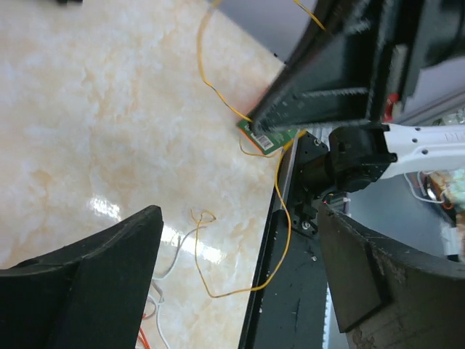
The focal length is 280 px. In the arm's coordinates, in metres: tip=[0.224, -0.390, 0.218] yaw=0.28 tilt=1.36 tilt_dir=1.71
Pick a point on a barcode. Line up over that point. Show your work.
Barcode: pixel (264, 141)
Spot straight below the gripper: (138, 261)
Gap right in the picture ~ 0.160 m
Gap up in the picture ~ 0.192 m
Picture right, in the arm's axes = (cos(yaw), sin(yaw)) = (cos(0.28), sin(0.28)) = (0.961, 0.276)
Picture up, in the arm's axes = (-sin(yaw), cos(yaw)) = (-0.276, 0.961)
Move = gap right * picture right + gap up * picture up = 0.160 * (0.961, 0.276) + 0.192 * (-0.276, 0.961) = (0.101, 0.229) m
Goal = tip + move = (0.224, -0.390) + (0.101, 0.229) = (0.325, -0.161) m
Length of the move = sqrt(0.101**2 + 0.229**2) = 0.250 m
Lined up already (within 0.02 m)? 0.250 >= 0.02, so no
